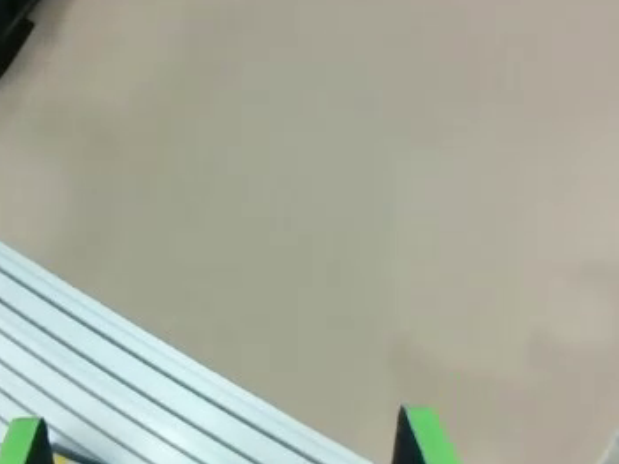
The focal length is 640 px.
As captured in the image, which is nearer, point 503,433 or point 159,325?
point 503,433

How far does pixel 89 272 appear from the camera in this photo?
44.1 cm

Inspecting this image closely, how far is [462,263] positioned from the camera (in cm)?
39.1

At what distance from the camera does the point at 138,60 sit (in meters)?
0.428

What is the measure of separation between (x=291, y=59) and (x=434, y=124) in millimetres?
101

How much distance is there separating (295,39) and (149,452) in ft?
1.333

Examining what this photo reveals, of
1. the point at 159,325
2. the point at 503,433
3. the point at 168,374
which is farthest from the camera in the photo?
the point at 168,374

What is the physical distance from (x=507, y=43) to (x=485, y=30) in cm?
1.5

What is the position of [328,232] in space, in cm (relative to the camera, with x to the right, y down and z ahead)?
(1.3, 0.0, 40.6)

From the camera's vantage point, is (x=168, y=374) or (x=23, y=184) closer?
(x=23, y=184)

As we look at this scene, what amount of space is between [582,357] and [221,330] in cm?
23.7

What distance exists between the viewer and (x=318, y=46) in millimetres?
404

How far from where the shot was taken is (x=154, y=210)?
429 mm

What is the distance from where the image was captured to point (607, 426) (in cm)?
37.4

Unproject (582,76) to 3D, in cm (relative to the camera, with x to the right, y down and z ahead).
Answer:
(17.4, -9.6, 37.2)

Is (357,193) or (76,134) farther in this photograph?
(76,134)

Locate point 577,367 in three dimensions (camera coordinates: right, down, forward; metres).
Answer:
(0.172, 0.083, 0.378)

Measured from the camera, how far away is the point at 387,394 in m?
0.402

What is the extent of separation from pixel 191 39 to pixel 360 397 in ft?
0.865

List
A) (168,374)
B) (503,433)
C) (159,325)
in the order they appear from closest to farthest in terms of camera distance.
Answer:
(503,433) < (159,325) < (168,374)

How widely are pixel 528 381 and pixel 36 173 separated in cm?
37.4

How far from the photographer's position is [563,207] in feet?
1.239

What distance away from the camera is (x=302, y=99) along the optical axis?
407mm
